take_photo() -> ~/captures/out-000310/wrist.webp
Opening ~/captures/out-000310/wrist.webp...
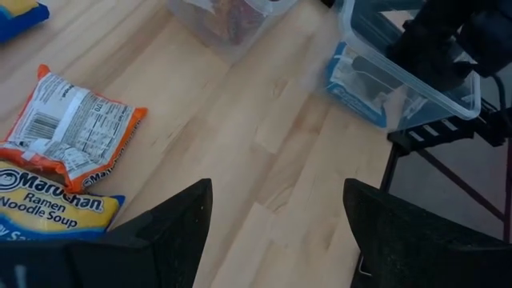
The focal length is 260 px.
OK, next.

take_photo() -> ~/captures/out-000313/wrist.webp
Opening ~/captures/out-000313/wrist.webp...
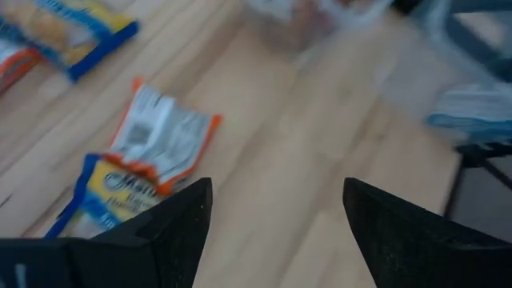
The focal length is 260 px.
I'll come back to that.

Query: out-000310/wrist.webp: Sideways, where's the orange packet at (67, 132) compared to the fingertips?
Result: It's 21.7 cm to the left.
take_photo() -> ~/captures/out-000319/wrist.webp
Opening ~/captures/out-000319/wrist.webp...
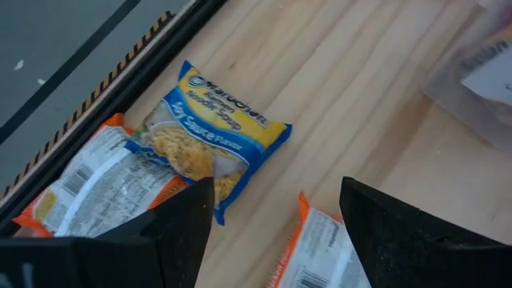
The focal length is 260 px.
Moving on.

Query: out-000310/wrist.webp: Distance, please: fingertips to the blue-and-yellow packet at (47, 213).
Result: The fingertips are 26.1 cm from the blue-and-yellow packet at (47, 213).
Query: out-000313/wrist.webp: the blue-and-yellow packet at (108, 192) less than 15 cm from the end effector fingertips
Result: no
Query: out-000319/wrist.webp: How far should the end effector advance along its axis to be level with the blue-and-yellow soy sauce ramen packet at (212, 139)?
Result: Close to 12.9 cm.
